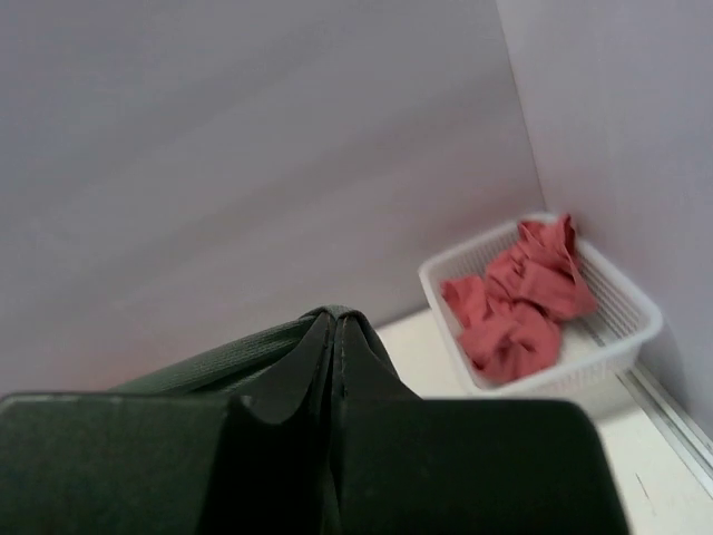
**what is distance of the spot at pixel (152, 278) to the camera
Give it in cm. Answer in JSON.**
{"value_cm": 81.4}

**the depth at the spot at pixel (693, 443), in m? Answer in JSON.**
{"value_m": 0.529}

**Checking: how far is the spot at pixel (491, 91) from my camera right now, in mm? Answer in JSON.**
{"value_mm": 688}

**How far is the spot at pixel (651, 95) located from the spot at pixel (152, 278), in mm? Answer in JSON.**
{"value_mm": 794}

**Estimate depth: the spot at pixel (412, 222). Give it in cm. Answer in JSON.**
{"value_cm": 80.0}

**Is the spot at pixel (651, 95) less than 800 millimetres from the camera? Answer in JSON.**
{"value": true}

